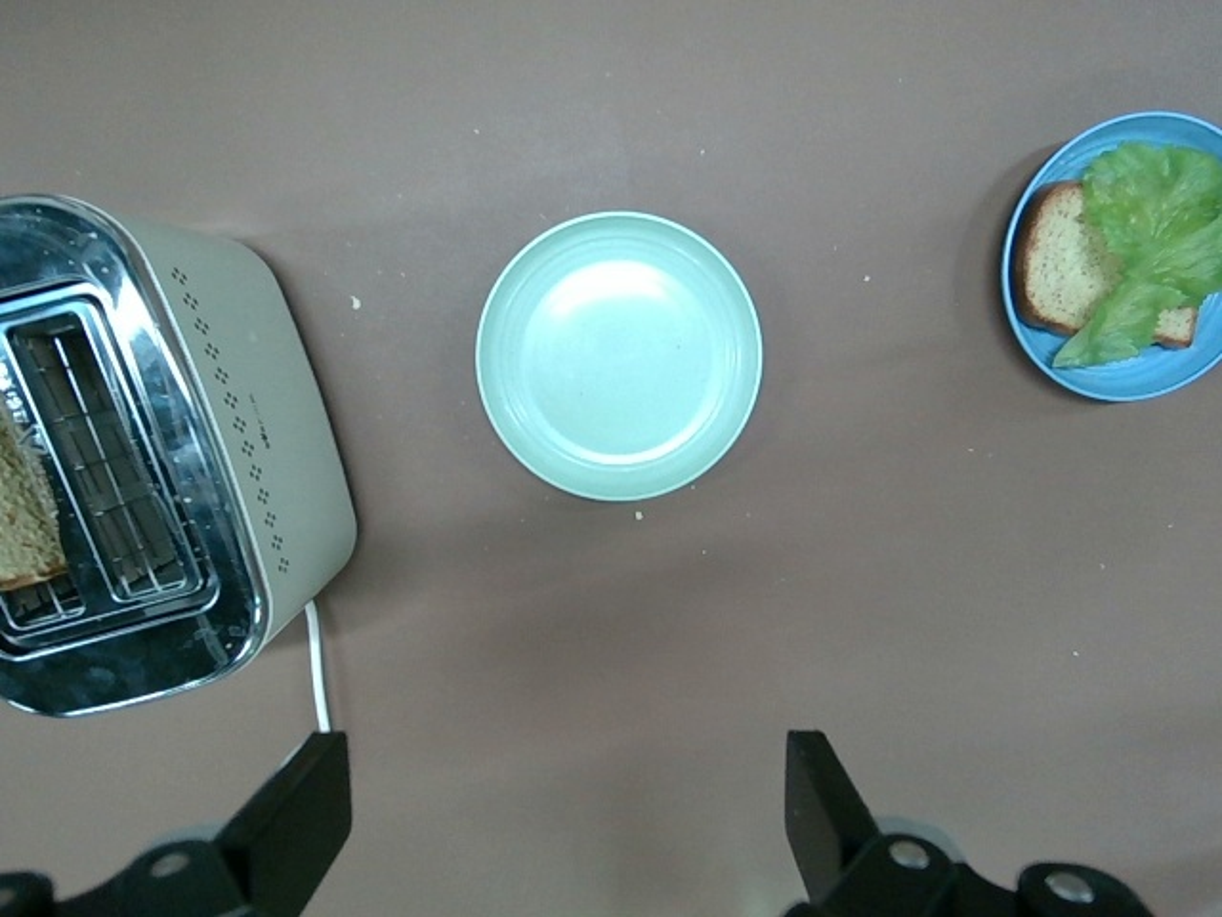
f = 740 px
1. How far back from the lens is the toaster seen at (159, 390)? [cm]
About 34.7 centimetres from the camera.
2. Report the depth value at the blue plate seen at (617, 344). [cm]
Looks like 52.9 centimetres.
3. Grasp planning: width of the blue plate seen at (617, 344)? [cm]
Roughly 19.9 centimetres.
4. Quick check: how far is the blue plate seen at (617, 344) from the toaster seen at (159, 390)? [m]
It's about 0.287 metres.
